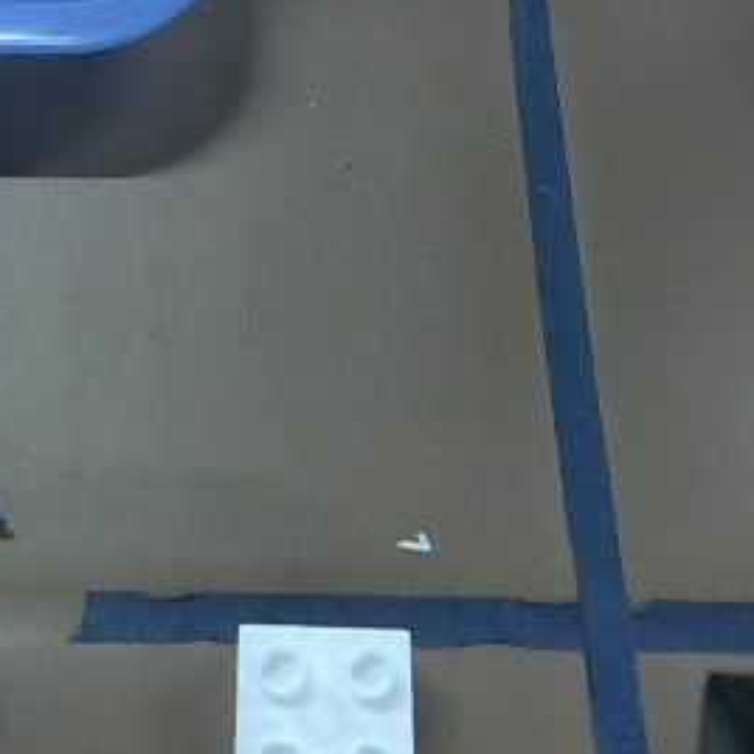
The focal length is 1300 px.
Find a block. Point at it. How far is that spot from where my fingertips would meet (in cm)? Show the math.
Where the fingertips would meet: pixel (299, 721), depth ~ 16.0 cm
Block: pixel (322, 749), depth ~ 23.0 cm
Forward = object depth - fingertip depth = 23.0 - 16.0 = 7.0 cm
Right of the fingertips ~ 0.9 cm
Down from the fingertips ~ 3.1 cm
Straight-line distance = sqrt(forward**2 + right**2 + down**2) = sqrt(7.0**2 + 0.9**2 + 3.1**2) = 7.7 cm
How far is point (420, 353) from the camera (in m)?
0.29
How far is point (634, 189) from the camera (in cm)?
30.4
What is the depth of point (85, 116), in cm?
31.8
